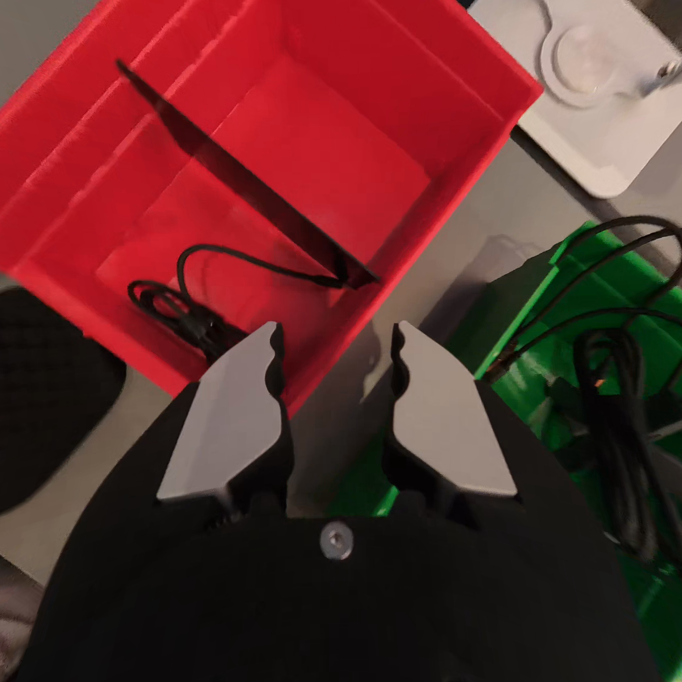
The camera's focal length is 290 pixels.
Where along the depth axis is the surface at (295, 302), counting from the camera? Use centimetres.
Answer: 25.7 centimetres
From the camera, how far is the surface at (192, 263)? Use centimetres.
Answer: 24.9 centimetres
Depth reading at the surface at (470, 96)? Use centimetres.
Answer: 19.1 centimetres
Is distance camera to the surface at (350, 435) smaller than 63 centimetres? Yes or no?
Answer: yes
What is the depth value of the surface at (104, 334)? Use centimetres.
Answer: 19.8 centimetres
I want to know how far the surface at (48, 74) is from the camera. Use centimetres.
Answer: 14.7 centimetres
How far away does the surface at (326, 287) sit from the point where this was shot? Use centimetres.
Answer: 26.0 centimetres
